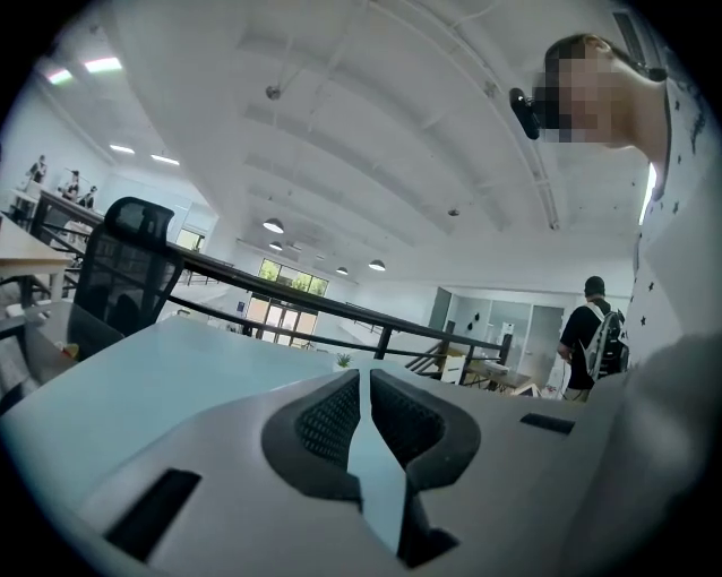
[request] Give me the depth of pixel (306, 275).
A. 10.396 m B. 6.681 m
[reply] B. 6.681 m
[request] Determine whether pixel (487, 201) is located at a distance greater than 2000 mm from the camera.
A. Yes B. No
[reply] A. Yes
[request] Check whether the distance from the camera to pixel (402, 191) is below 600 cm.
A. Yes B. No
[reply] A. Yes
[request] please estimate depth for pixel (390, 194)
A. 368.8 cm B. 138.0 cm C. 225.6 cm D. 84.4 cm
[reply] A. 368.8 cm
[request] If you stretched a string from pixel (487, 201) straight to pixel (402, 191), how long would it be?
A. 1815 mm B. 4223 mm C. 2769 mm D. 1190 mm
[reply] A. 1815 mm
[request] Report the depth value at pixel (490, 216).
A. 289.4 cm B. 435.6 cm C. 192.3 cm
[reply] A. 289.4 cm
